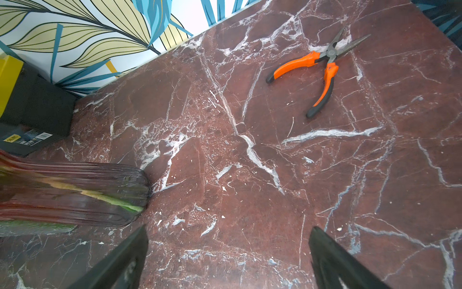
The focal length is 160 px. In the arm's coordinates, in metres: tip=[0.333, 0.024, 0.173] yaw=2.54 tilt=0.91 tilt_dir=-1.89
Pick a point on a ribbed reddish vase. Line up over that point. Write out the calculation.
Ribbed reddish vase: at (90, 194)
Where the gripper would land: (264, 224)
Error right in the picture ≈ -0.232 m
Error up in the picture ≈ 0.034 m
Picture right, in the arm's axes = (cos(yaw), sin(yaw)) = (cos(2.54), sin(2.54)) = (-0.824, 0.566)
Picture up, in the arm's axes = (-sin(yaw), cos(yaw)) = (-0.566, -0.824)
Move = error right · picture right + error up · picture up = -0.232 · (-0.824, 0.566) + 0.034 · (-0.566, -0.824) = (0.172, -0.159) m
Goal = tip + move = (0.333, 0.024) + (0.172, -0.159) = (0.505, -0.135) m
Length of the move = √(0.172² + (-0.159)²) = 0.234 m
Lined up to begin with (within 0.02 m)? 0.234 ≥ 0.02, so no
